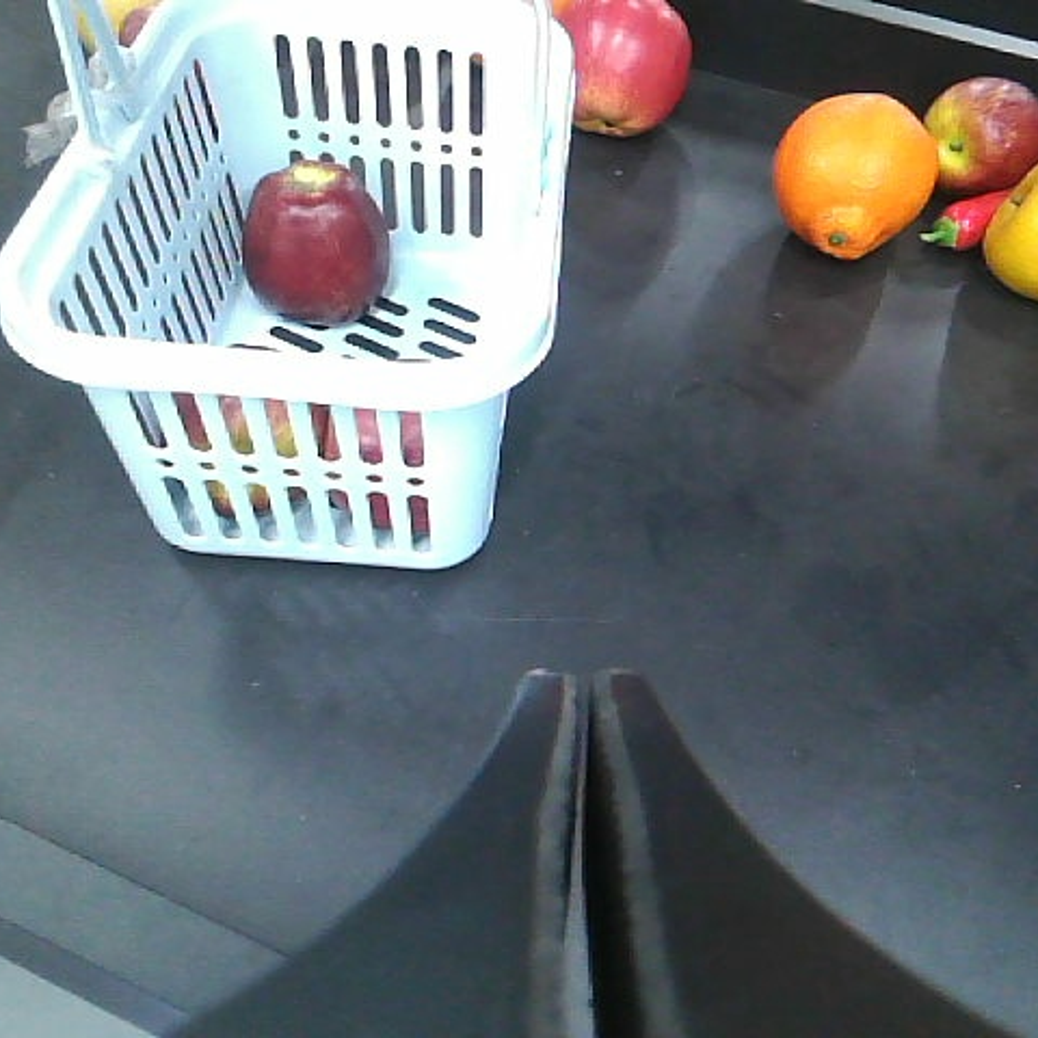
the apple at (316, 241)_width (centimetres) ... 7
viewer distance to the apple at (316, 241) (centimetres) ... 53
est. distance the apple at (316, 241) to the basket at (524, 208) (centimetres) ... 14
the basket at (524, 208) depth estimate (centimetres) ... 44
